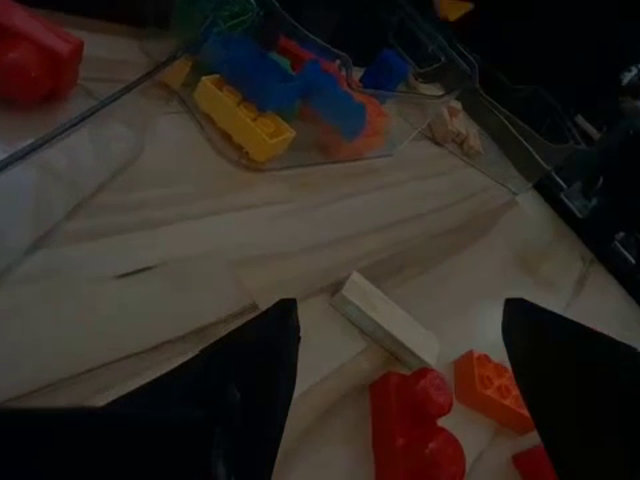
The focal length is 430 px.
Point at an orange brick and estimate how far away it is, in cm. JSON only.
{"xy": [494, 391], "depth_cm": 29.4}
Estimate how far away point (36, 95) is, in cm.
23.1
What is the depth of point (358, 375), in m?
0.257
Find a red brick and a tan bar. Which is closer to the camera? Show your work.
Red brick: pixel (411, 420), depth: about 22.8 cm
Tan bar: pixel (384, 320), depth: about 27.9 cm
Comparison: 22.8 < 27.9
Closer: red brick
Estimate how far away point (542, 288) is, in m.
0.492
